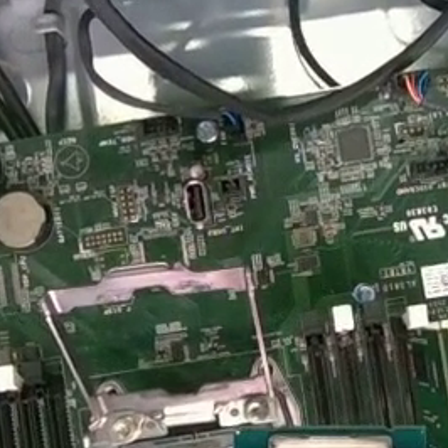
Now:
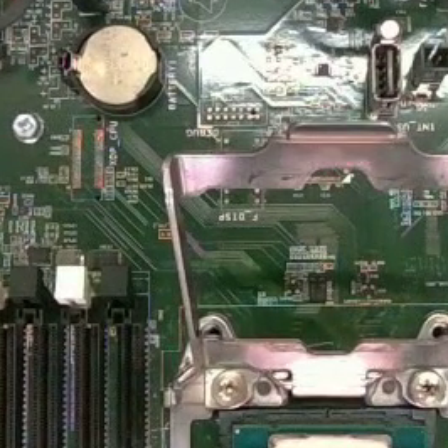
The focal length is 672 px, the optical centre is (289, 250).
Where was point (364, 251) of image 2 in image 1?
[206, 321]
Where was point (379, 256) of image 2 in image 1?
[217, 323]
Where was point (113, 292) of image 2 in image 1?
[33, 378]
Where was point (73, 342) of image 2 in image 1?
[16, 413]
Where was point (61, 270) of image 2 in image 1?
out of view
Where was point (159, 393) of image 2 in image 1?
[80, 439]
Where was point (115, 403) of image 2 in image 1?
out of view
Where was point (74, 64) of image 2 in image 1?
out of view
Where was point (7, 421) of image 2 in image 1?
out of view
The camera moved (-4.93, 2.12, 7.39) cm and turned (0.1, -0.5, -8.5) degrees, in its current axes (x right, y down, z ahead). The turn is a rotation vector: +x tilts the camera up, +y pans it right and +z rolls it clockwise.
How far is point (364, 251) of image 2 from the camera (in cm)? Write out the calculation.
Same point in image 1: (206, 321)
Lens distortion: small
Without the rotation = (206, 321) rotated by (-0.1, 0.5, 8.5) degrees = (202, 309)
Disparity in x = 202 - 364 = -162 px
Pixels from centre = 202 - 289 = -87 px
Depth = (focal length × move right - pixels from centre × move ahead) / disparity = (672 × (-4.93) - (-87) × 7.39) / (-162) = (-3312.96 - (-642.93)) / (-162) = -2670.03 / (-162) = 16.5 cm
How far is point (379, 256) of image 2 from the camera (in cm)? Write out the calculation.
Same point in image 1: (217, 323)
Lens distortion: small
Without the rotation = (217, 323) rotated by (-0.1, 0.5, 8.5) degrees = (213, 313)
Disparity in x = 213 - 379 = -166 px
Pixels from centre = 213 - 289 = -76 px
Depth = (focal length × move right - pixels from centre × move ahead) / disparity = (672 × (-4.93) - (-76) × 7.39) / (-166) = (-3312.96 - (-561.64)) / (-166) = -2751.32 / (-166) = 16.6 cm
